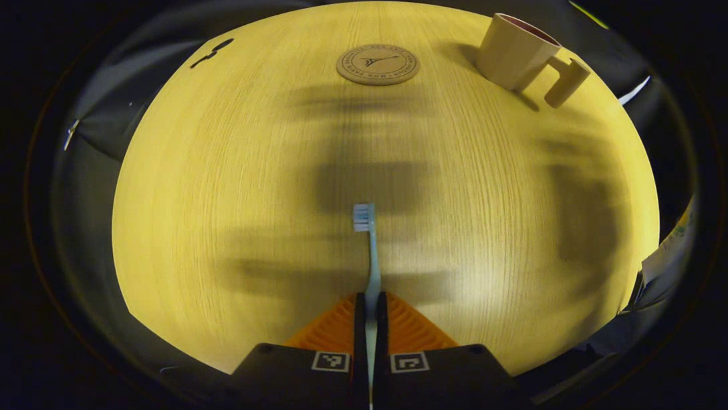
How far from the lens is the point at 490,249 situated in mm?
137

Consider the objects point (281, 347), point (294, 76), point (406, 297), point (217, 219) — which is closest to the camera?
point (281, 347)

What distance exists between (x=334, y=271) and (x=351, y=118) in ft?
0.45

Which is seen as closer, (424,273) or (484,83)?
(424,273)

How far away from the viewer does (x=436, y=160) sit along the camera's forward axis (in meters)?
0.15

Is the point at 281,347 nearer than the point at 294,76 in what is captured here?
Yes

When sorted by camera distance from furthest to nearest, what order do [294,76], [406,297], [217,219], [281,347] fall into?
[294,76]
[217,219]
[406,297]
[281,347]

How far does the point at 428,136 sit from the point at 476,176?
0.05 metres

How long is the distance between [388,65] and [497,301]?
0.27 meters

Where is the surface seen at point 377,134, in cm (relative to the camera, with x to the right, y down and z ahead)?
(1.0, -6.4, 16.2)

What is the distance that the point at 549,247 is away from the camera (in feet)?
0.43

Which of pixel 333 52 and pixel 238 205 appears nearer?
pixel 238 205

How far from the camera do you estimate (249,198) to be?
6.20 inches

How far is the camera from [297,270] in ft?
0.47

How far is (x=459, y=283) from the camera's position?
134 mm

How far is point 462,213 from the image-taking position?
0.474ft

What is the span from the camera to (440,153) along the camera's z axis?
155 millimetres

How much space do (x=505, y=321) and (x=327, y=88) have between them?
287 millimetres

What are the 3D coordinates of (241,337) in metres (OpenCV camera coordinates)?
(-0.113, 0.135, 0.134)

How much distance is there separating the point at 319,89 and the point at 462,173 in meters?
0.16

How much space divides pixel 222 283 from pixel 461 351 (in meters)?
0.18

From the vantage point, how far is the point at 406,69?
0.572 feet

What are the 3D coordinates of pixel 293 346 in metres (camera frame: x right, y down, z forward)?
(-0.034, 0.074, 0.075)
